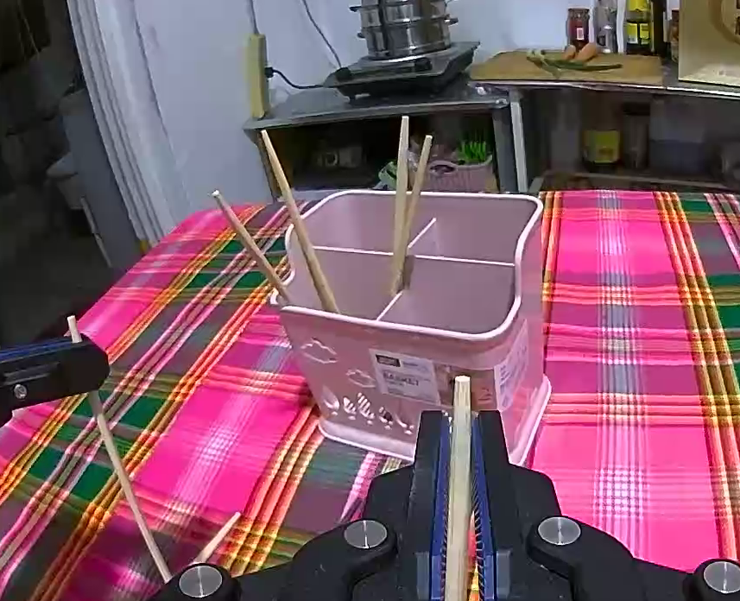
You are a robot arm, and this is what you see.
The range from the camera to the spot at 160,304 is 58.8 centimeters.
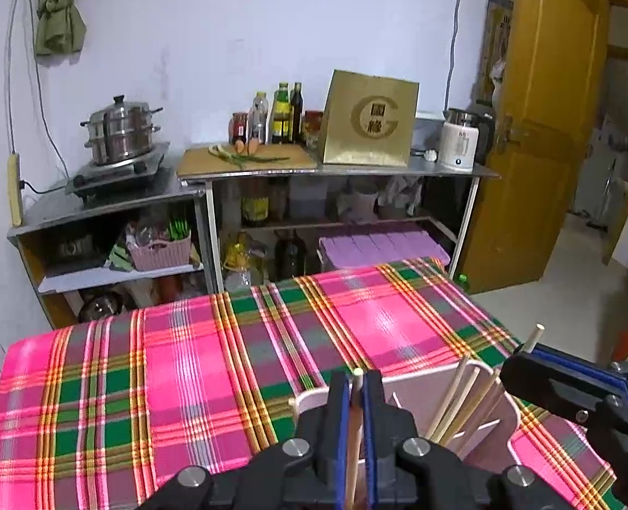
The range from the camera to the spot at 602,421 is 7.1 centimeters.
